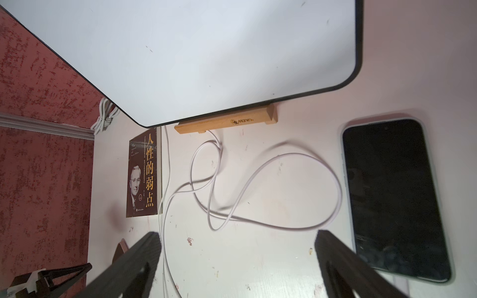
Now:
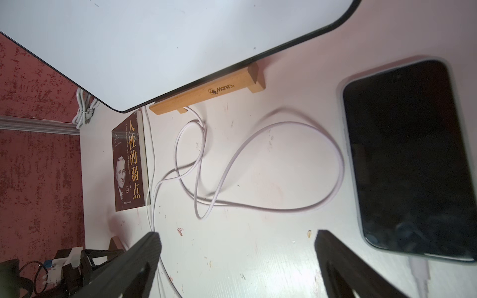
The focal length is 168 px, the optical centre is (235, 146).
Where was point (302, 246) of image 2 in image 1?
[304, 262]
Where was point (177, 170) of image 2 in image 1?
[191, 184]
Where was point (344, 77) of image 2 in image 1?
[344, 122]
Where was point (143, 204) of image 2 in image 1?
[155, 213]
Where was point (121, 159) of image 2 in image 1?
[136, 168]
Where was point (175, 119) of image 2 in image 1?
[193, 137]
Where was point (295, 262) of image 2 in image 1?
[297, 276]
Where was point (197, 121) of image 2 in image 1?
[214, 141]
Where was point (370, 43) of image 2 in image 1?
[365, 98]
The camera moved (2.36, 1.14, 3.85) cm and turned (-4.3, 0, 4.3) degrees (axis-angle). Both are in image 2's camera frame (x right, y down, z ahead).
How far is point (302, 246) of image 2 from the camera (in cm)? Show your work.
In image 1: (304, 262)
Lens distortion: small, but non-square pixels can throw off triangulation
Estimated depth ≈ 19.1 cm
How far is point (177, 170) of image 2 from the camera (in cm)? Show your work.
In image 1: (191, 184)
Lens distortion: small
Without the rotation = (191, 184) rotated by (4.3, 0, -4.3) degrees = (194, 174)
Parallax in x = 194 - 177 = 17 px
Pixels from centre = 194 - 235 = -41 px
Depth = (focal length · move right - pixels from centre · move ahead) / parallax = (168 · 2.36 - (-41) · 3.85) / 17 = (396.48 - (-157.85)) / 17 = 554.33 / 17 = 32.6 cm
